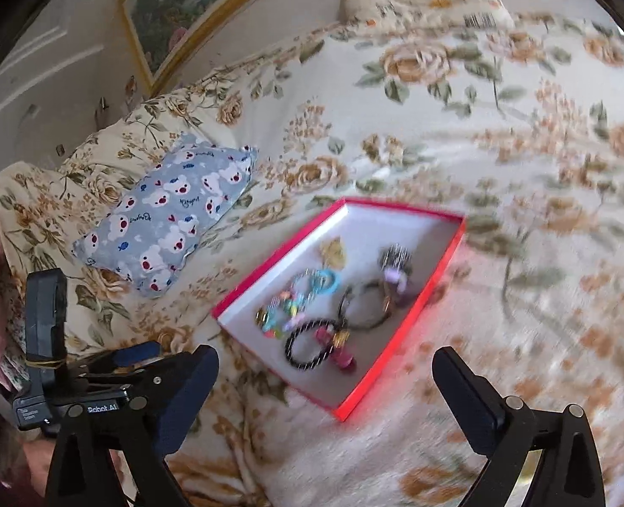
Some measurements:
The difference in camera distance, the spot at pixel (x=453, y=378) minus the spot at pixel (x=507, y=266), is -15.4 centimetres.
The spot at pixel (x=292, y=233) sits 49.0 centimetres from the camera.
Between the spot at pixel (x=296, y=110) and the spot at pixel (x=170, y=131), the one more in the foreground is the spot at pixel (x=296, y=110).
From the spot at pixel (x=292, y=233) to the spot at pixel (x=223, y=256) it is 17.2 centimetres.
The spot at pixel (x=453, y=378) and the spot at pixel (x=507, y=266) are 23.0 centimetres apart.
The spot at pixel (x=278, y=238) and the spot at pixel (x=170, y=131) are 69.4 centimetres apart.
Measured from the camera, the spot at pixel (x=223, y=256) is 54.6 centimetres away.
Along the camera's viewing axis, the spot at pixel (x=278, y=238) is 49.6 centimetres out.
